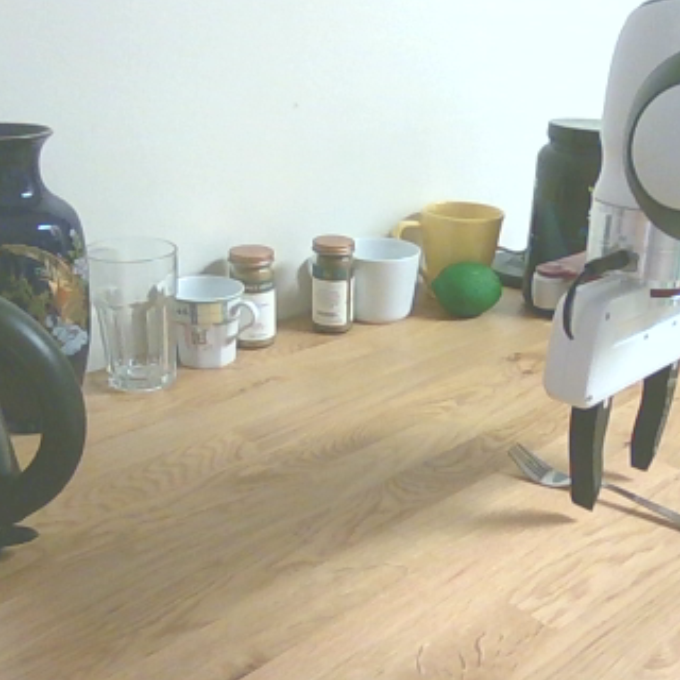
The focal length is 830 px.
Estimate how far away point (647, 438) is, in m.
0.675
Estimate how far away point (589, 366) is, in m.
0.537
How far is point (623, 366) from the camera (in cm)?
57.2
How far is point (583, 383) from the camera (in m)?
0.539
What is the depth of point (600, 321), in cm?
53.0
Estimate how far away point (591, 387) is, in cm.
54.7
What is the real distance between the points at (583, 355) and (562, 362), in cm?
1.6
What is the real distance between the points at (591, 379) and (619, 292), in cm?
5.9
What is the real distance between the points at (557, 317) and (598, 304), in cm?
2.9
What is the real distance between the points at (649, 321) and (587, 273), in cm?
8.8
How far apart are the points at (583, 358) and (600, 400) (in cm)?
5.6
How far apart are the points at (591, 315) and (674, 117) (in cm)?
14.5
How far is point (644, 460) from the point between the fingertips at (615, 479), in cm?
4.0
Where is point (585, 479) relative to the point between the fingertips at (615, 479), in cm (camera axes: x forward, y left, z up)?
-4.2, 3.4, 0.5
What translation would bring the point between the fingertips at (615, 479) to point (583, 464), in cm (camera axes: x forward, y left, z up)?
-4.7, 3.6, 1.6
